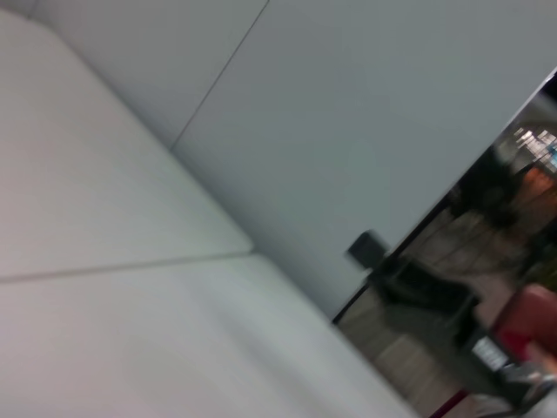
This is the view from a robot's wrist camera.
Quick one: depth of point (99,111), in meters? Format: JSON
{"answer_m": 0.791}
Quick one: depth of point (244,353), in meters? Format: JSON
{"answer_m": 0.520}
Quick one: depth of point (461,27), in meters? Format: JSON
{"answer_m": 0.672}
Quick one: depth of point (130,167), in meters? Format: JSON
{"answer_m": 0.703}
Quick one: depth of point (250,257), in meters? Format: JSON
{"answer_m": 0.708}
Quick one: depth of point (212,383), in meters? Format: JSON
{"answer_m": 0.454}
